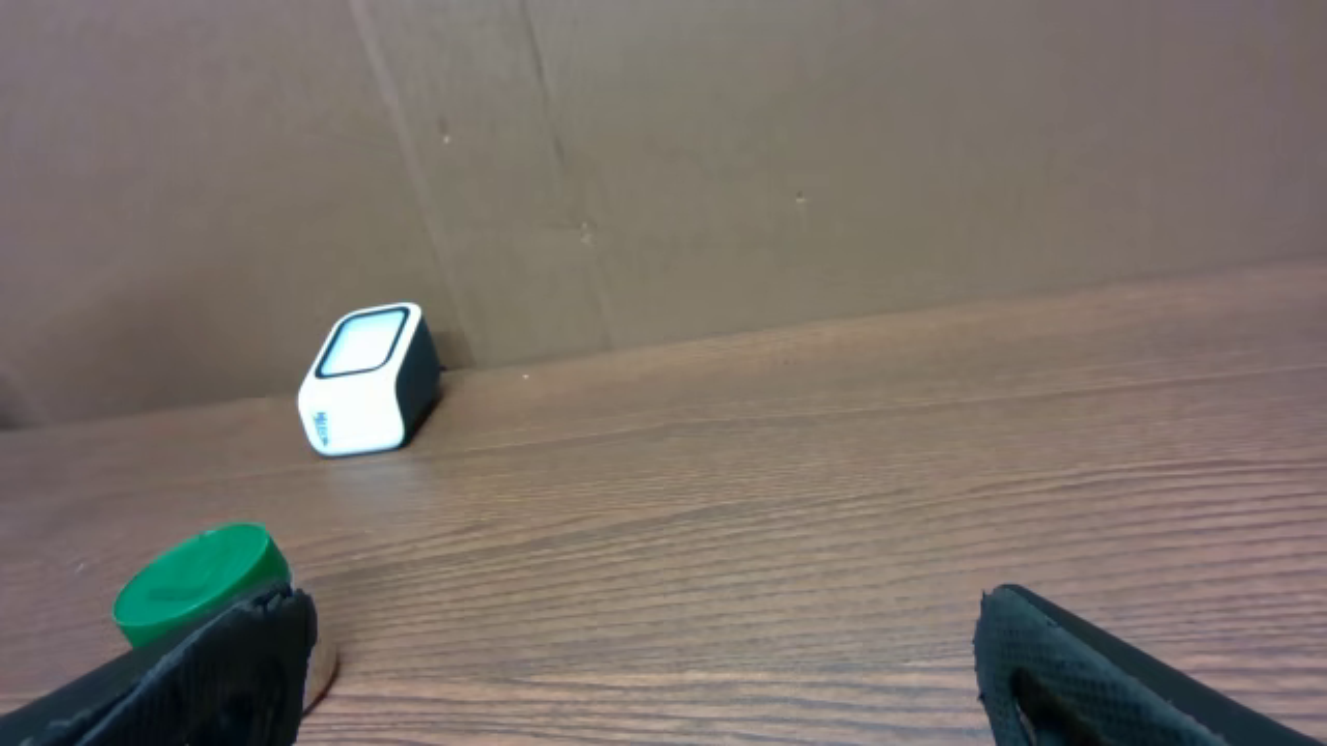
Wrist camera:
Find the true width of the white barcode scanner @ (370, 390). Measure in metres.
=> 0.121
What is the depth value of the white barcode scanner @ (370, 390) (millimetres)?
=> 543
